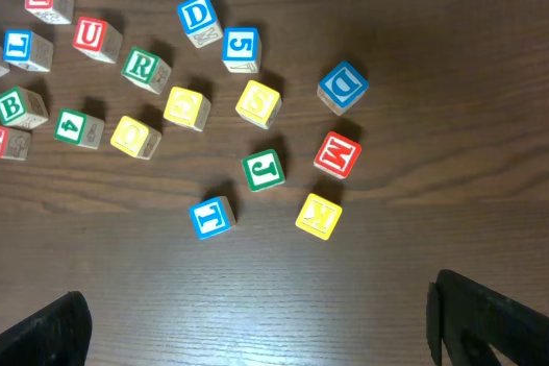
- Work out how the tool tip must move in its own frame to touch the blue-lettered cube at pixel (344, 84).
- Right 7.7cm, up 3.1cm and forward 21.9cm
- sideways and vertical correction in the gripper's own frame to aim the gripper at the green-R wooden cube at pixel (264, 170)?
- Right 1.1cm and down 3.7cm
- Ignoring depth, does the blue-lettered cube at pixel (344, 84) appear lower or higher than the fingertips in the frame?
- Higher
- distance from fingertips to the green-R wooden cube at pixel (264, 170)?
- Approximately 20.1cm
